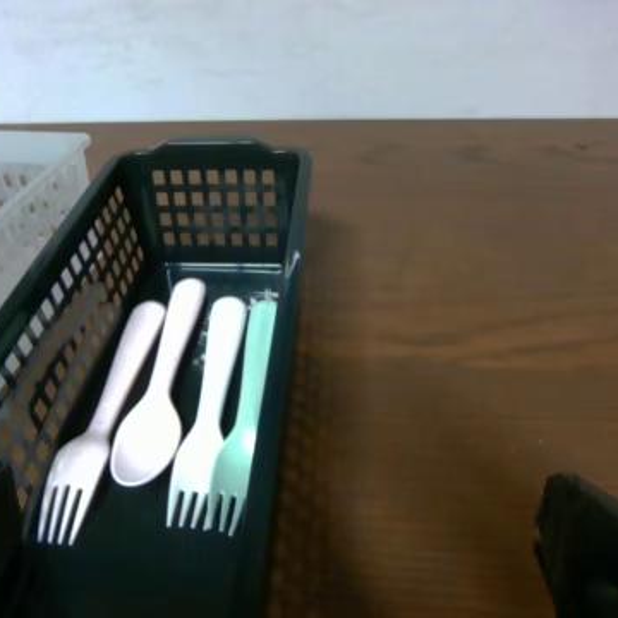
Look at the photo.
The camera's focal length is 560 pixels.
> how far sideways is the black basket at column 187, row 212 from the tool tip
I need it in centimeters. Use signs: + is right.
-5.9
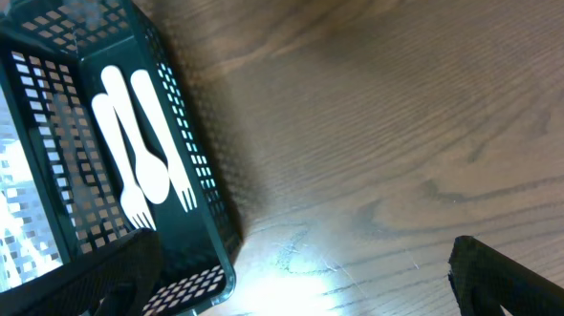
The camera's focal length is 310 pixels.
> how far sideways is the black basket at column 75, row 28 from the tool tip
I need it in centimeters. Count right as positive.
-22.5
